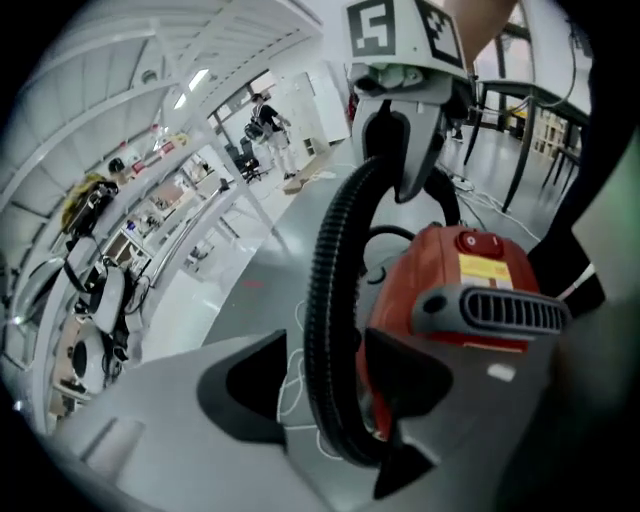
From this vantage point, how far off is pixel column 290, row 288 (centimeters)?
69.7 centimeters.
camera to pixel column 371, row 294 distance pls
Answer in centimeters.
About 20.4 centimeters.
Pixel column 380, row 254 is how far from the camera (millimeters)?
Somewhere near 673 millimeters.
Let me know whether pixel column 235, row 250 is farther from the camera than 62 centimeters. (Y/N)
Y
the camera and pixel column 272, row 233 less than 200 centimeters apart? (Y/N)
Y
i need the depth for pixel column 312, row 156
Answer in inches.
About 118.0 inches.
